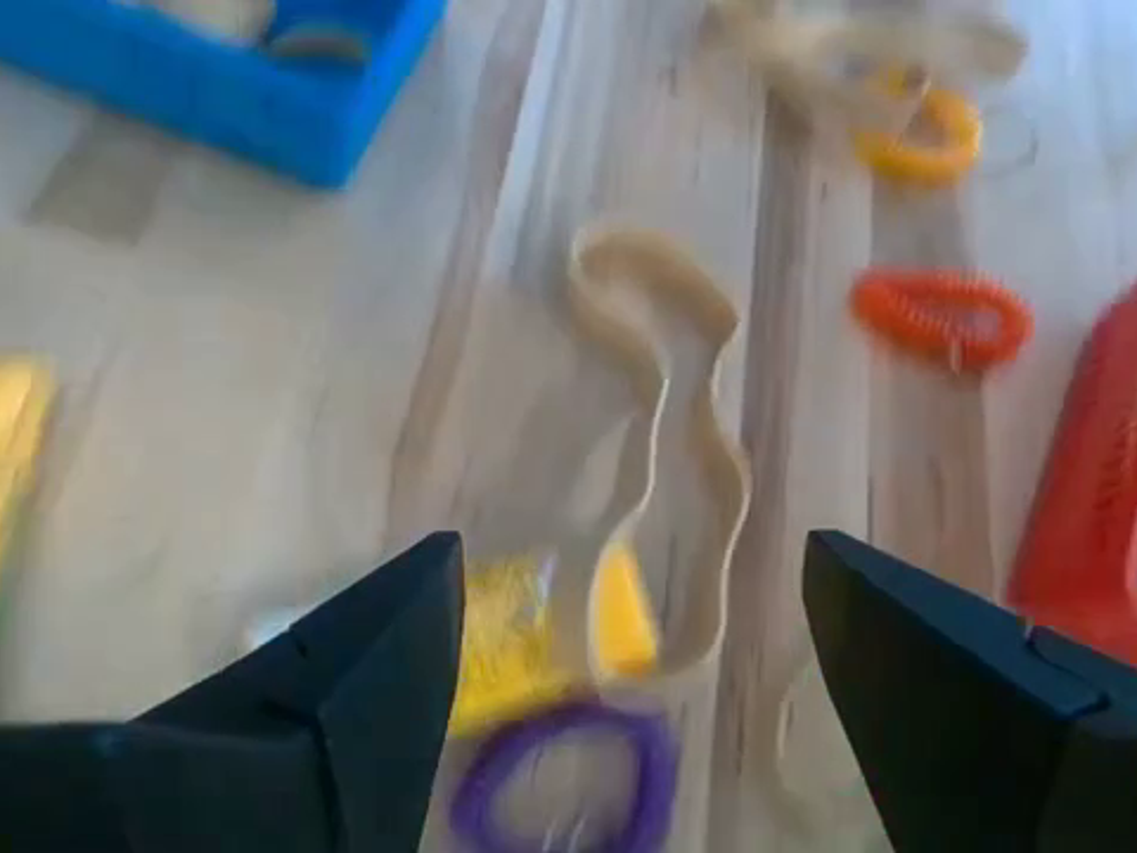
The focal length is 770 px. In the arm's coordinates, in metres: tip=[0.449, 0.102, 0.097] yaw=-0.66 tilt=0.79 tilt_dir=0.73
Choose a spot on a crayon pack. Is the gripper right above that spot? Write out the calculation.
Crayon pack: at (541, 626)
Spot straight below the gripper: (562, 638)
Offset right in the picture ≈ -0.004 m
Offset up in the picture ≈ 0.003 m
Picture right, in the arm's axes = (cos(yaw), sin(yaw)) = (cos(-0.66), sin(-0.66)) = (0.790, -0.613)
Picture up, in the arm's axes = (-sin(yaw), cos(yaw)) = (0.613, 0.790)
Move = offset right × picture right + offset up × picture up = -0.004 × (0.790, -0.613) + 0.003 × (0.613, 0.790) = (-0.001, 0.005) m
Target = tip + move = (0.449, 0.102) + (-0.001, 0.005) = (0.448, 0.107) m
Length of the move = √((-0.001)² + 0.005²) = 0.005 m
Lined up (within 0.02 m)? 0.005 < 0.02, so yes
